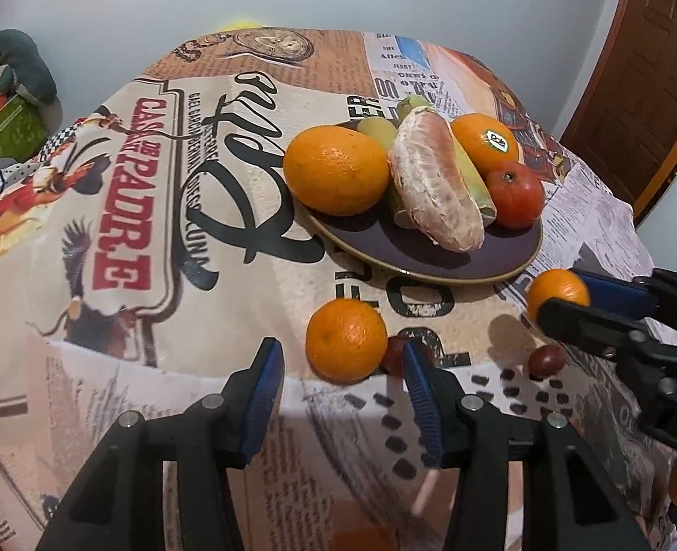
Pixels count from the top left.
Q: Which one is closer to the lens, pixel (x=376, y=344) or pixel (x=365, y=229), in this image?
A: pixel (x=376, y=344)
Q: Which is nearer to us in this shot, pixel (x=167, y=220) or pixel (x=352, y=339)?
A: pixel (x=352, y=339)
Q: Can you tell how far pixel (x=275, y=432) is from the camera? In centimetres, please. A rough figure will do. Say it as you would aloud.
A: twelve centimetres
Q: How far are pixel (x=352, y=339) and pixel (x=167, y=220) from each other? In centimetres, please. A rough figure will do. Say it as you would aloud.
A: fifteen centimetres
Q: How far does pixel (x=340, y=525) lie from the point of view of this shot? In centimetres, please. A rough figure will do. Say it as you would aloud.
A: nine centimetres
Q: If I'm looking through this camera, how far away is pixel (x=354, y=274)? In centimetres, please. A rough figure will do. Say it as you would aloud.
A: seventeen centimetres
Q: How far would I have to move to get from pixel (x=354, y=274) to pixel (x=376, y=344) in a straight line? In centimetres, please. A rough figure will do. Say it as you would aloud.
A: six centimetres
